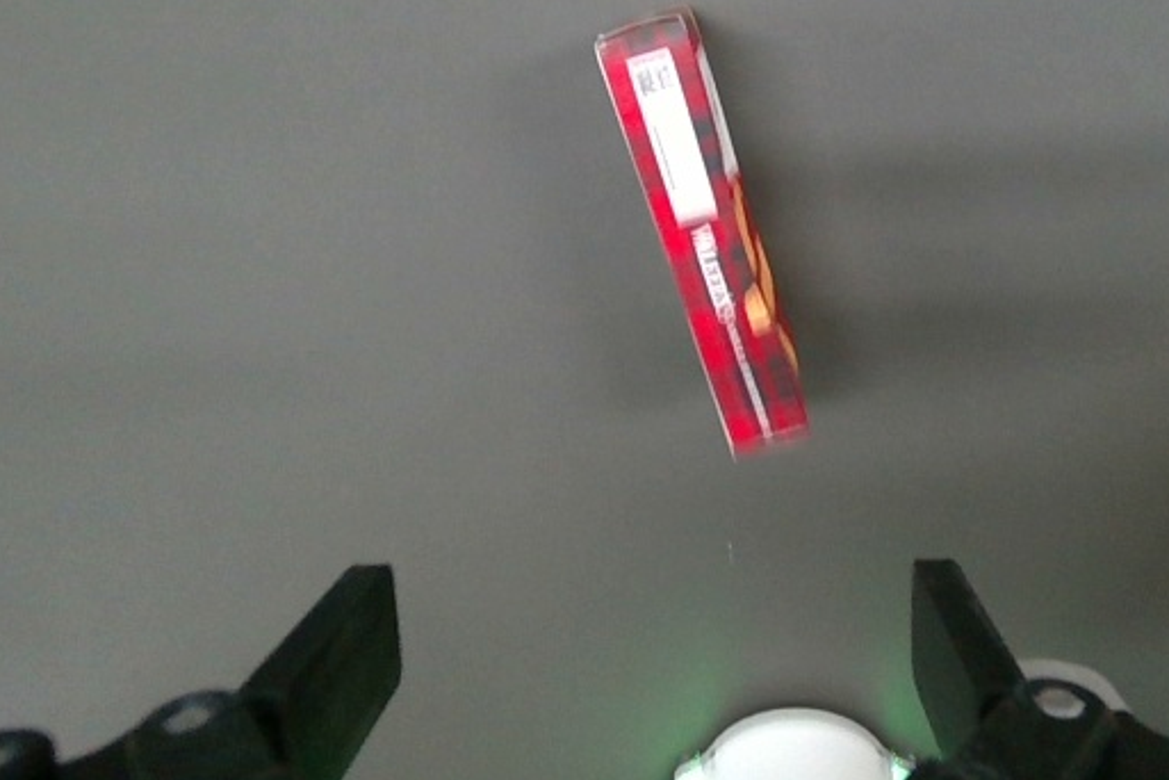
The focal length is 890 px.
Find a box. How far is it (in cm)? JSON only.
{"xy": [652, 60], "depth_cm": 39.1}
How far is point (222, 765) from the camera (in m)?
0.093
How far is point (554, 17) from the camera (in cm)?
47.0
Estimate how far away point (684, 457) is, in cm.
57.0
